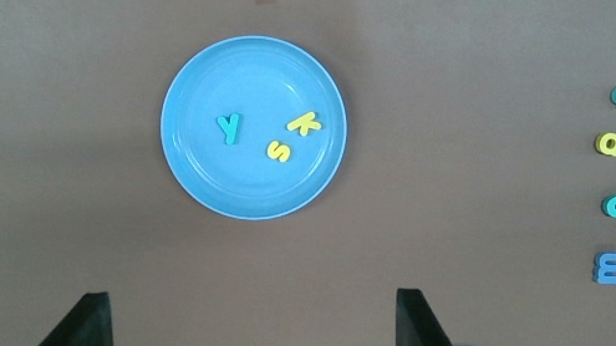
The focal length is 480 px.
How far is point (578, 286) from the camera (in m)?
0.556
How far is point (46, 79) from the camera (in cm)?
52.9
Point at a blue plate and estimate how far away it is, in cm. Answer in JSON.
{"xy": [250, 164], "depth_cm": 53.4}
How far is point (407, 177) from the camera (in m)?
0.541
